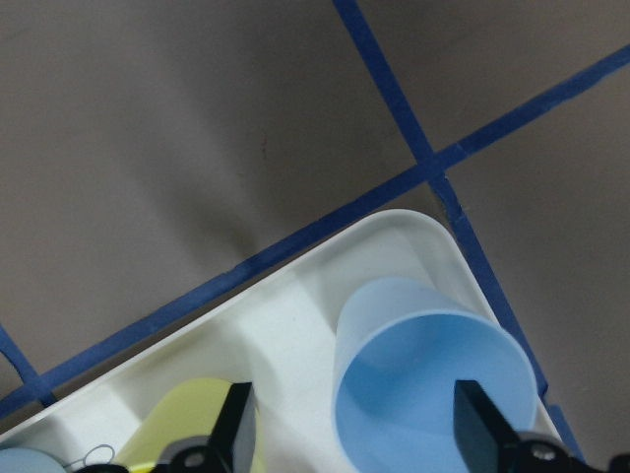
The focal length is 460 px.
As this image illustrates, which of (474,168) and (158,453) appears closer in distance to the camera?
(158,453)

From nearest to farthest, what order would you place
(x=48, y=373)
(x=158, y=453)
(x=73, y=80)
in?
(x=158, y=453)
(x=73, y=80)
(x=48, y=373)

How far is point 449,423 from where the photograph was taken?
20.3cm

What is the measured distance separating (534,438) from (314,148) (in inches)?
6.31

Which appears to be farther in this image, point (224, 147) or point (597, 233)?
point (597, 233)

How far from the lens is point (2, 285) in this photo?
0.23 m

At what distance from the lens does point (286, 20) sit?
0.22 m

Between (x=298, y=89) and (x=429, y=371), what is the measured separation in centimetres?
15.6

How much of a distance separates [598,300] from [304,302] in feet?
0.54

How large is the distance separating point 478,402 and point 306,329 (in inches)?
4.85

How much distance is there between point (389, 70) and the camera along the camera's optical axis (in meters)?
0.23

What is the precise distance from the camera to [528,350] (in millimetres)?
260

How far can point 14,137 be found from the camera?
0.725ft

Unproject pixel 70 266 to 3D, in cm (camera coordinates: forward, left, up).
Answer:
(23.4, 12.7, -1.4)

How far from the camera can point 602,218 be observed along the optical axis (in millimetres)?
248

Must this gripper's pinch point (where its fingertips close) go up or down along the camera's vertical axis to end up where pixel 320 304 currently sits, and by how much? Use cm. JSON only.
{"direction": "up", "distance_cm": 2.2}

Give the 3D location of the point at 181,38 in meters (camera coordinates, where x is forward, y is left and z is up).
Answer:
(0.218, 0.065, 0.095)

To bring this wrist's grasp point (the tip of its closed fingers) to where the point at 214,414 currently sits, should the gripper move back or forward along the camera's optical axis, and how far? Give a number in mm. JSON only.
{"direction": "forward", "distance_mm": 44}

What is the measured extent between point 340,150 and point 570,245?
5.39 inches

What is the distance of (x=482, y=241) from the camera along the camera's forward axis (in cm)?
24.6

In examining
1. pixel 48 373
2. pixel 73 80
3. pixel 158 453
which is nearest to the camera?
pixel 158 453

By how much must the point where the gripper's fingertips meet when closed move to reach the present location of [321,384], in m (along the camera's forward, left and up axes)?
(0.092, 0.010, -0.023)

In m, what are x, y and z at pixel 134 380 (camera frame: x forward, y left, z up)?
(0.244, 0.098, -0.076)

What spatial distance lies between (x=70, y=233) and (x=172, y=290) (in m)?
0.06

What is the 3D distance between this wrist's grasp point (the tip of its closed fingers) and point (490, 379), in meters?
0.07

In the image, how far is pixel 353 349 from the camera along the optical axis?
16.3cm

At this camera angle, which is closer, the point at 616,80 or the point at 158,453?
the point at 158,453
